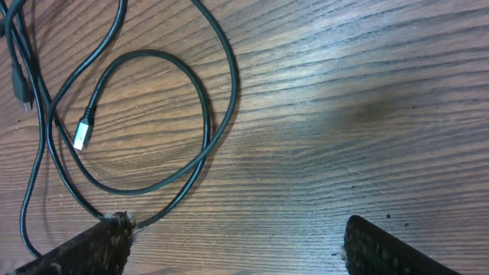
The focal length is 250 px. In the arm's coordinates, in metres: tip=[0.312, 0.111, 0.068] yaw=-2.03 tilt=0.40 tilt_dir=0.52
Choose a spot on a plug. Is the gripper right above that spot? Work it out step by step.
Plug: pixel (23, 92)
Going straight down, the gripper lands at: (281, 165)
Error right in the image ≈ -0.250 m
Error up in the image ≈ 0.046 m
Image right, in the arm's axes = (cos(yaw), sin(yaw)) = (cos(-2.03), sin(-2.03)) = (-0.443, -0.896)
Image up, in the arm's axes = (-sin(yaw), cos(yaw)) = (0.896, -0.443)
Move = error right * image right + error up * image up = -0.250 * (-0.443, -0.896) + 0.046 * (0.896, -0.443) = (0.152, 0.204) m
Goal = tip + move = (0.312, 0.111) + (0.152, 0.204) = (0.464, 0.315) m
Length of the move = sqrt(0.152^2 + 0.204^2) = 0.254 m
Lined up (within 0.02 m)? 0.254 >= 0.02, so no
